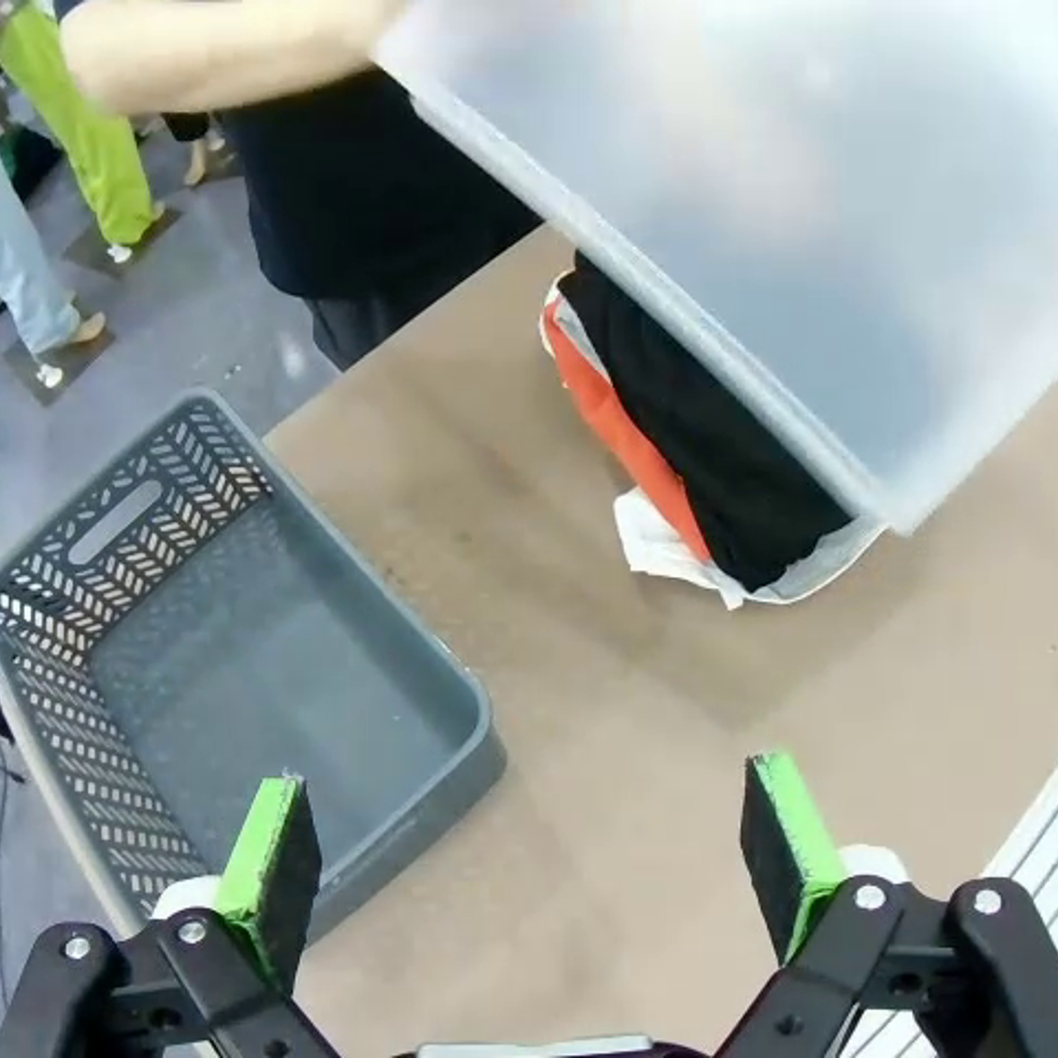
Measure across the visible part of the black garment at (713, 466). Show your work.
Physical size ≈ 18.7 cm
Opposite edges: (588, 335), (801, 559)
Size in the image = √((801 − 588)² + (559 − 335)²) = 309 px
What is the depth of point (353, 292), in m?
0.776
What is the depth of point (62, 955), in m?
0.079
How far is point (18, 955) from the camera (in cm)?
126.0
